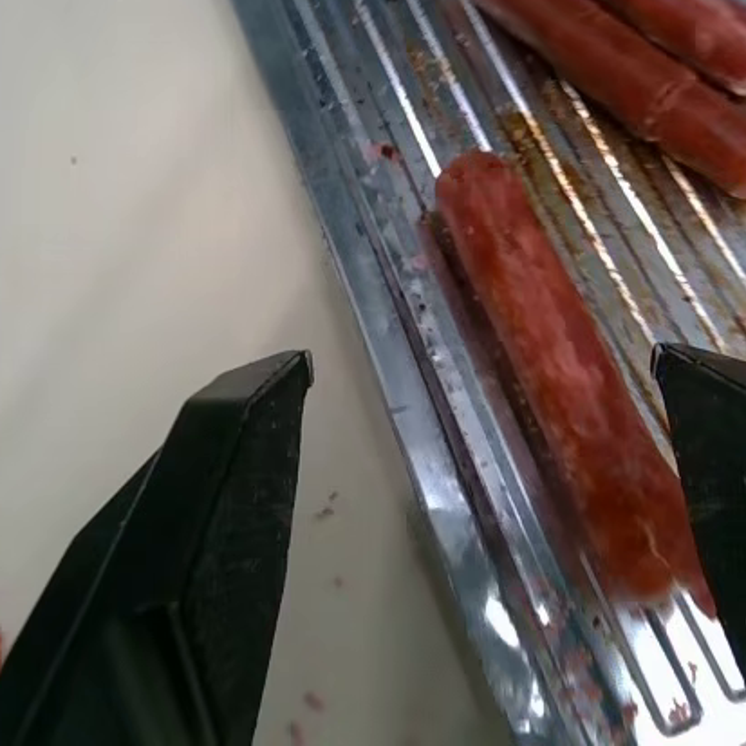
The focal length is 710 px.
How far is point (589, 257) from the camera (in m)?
0.160
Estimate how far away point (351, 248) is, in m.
0.148
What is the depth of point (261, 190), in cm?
16.9
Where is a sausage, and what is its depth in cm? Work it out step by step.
Position in the image: (663, 103)
Edges: (587, 93), (633, 30)
Size in pixels = sqrt((633 - 587)**2 + (93 - 30)**2) = 78 px
Physical size ~ 1.8 cm
Distance = focal length * physical size / size in pixels = 710 * 1.8 / 78 = 16.4 cm
